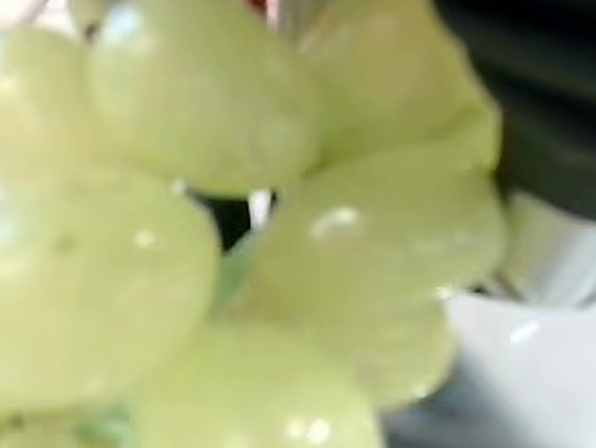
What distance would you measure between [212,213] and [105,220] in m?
0.032

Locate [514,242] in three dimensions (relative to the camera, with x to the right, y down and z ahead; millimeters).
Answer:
(29, 2, 78)

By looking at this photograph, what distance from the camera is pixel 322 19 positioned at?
100 millimetres

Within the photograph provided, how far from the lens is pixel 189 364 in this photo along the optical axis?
81 mm

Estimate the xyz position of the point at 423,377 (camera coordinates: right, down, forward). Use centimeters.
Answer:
(2.1, 2.7, 10.1)

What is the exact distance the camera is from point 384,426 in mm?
212

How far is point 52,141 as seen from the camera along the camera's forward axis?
0.277ft

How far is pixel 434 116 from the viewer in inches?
3.71

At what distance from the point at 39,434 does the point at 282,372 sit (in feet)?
0.142

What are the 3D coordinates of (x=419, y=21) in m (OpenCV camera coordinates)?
(0.019, -0.031, 0.089)

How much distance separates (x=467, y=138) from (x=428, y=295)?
1.08 inches

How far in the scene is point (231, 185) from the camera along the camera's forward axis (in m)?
0.088

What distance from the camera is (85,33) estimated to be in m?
0.111

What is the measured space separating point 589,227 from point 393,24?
0.142 feet

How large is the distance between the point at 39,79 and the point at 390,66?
0.055 meters

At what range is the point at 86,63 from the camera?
87mm

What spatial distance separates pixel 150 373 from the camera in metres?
0.083

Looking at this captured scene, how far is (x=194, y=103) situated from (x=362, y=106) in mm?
30
